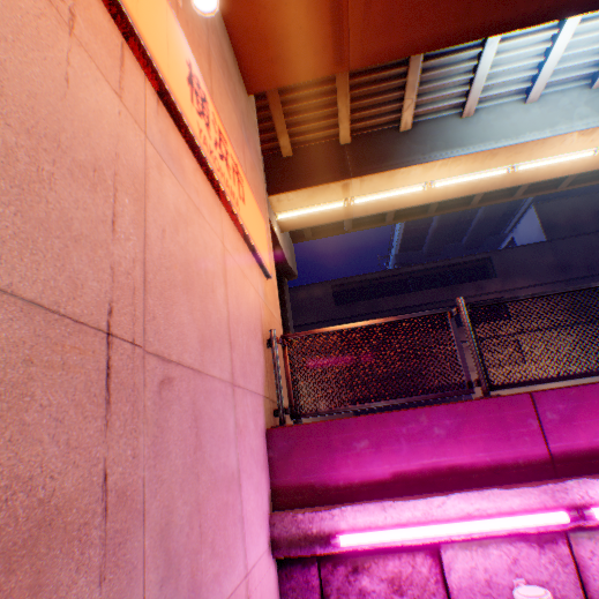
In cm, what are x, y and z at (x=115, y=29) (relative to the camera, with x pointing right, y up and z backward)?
(-115, 169, -240)

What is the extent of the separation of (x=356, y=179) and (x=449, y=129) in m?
3.01

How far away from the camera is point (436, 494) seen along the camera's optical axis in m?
3.61

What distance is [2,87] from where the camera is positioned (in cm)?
139

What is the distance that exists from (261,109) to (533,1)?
615 cm

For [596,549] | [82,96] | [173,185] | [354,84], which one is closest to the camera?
[82,96]

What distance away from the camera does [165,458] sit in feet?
6.49

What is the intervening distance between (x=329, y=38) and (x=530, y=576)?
8440mm

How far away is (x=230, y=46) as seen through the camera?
6.77m

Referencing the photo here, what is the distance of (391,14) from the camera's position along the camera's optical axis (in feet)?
22.4

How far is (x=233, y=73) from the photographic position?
6.63 meters

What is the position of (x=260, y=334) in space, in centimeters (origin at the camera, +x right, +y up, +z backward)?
(-53, -48, -492)

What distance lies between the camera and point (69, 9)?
1.93 m

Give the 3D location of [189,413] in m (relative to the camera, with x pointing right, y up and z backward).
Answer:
(-0.72, -0.75, -2.38)

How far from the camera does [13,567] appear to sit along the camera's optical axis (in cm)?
104

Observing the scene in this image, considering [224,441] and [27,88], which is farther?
[224,441]

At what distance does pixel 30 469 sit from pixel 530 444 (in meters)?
4.30

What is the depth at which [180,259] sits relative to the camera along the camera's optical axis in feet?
8.93

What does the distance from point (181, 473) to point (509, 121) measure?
12.3 meters

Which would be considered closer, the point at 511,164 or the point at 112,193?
the point at 112,193

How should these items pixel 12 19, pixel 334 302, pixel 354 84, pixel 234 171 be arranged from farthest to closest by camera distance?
pixel 334 302 → pixel 354 84 → pixel 234 171 → pixel 12 19

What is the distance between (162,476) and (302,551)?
2404 millimetres

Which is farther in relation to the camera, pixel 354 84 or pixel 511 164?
pixel 511 164
